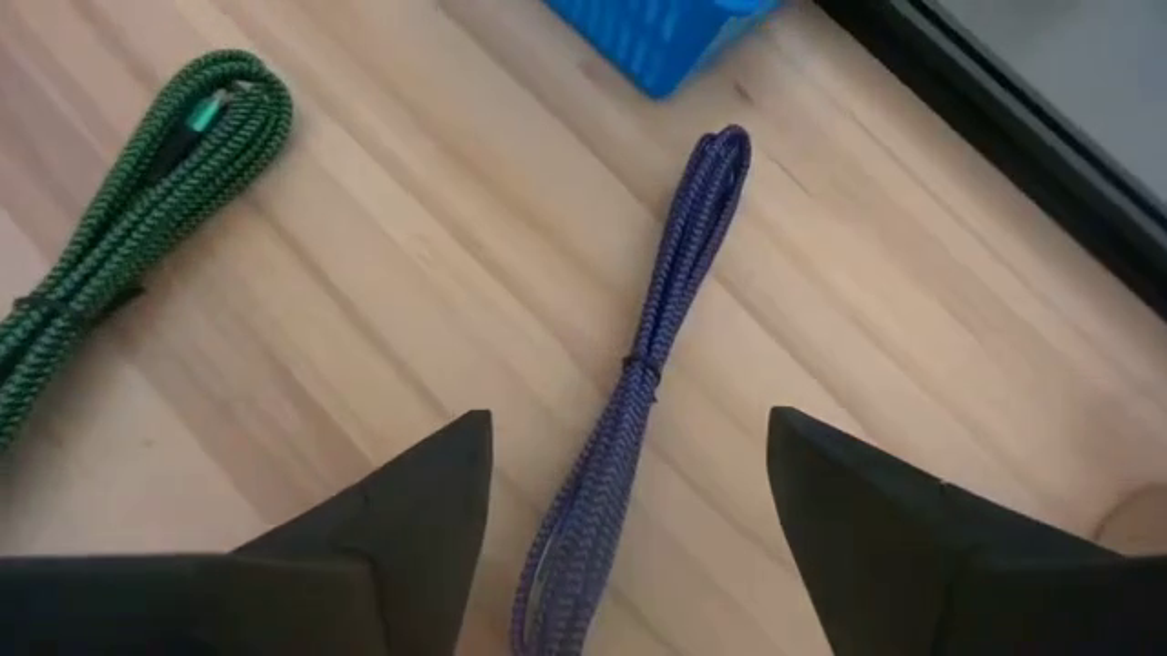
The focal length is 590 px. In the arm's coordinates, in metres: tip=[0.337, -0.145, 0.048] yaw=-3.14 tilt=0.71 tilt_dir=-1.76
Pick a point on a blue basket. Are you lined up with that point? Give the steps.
Blue basket: at (659, 37)
Where the gripper would land, going straight down: (585, 465)
Offset right in the picture ≈ 0.019 m
Offset up in the picture ≈ 0.132 m
Picture right, in the arm's axes = (cos(yaw), sin(yaw)) = (cos(-3.14), sin(-3.14)) = (-1.000, -0.002)
Picture up, in the arm's axes = (-sin(yaw), cos(yaw)) = (0.002, -1.000)
Move = offset right × picture right + offset up × picture up = 0.019 × (-1.000, -0.002) + 0.132 × (0.002, -1.000) = (-0.019, -0.132) m
New position = tip + move = (0.337, -0.145) + (-0.019, -0.132) = (0.318, -0.277) m
Distance to move = √((-0.019)² + (-0.132)²) = 0.133 m
Lined up (within 0.02 m)? 0.133 ≥ 0.02, so no
